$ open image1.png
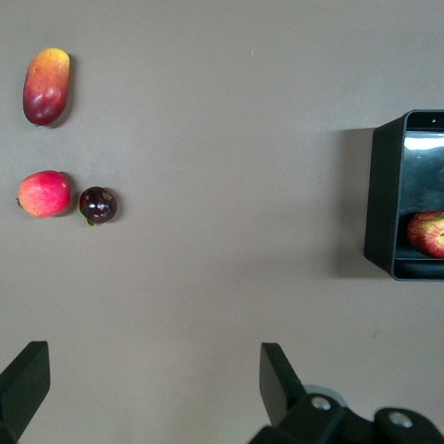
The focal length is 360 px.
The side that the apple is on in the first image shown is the right.
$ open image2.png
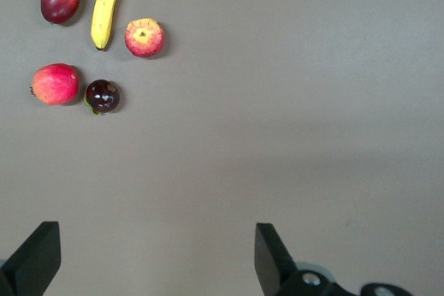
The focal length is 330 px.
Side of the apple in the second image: left.
